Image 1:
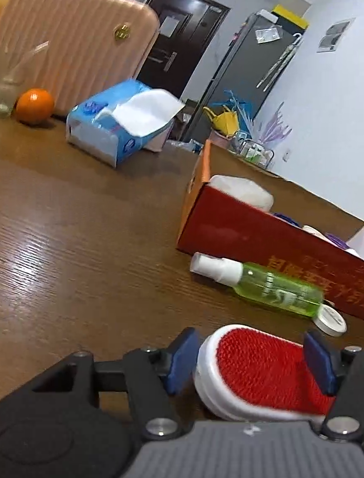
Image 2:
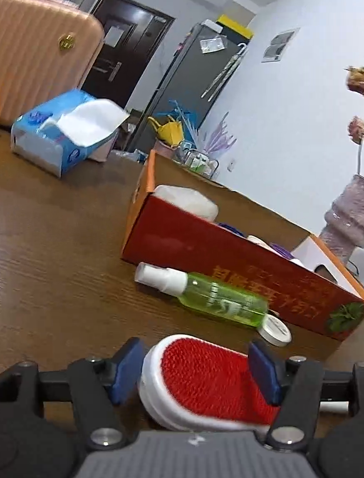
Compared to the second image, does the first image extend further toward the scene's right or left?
left
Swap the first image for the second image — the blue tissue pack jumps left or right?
left
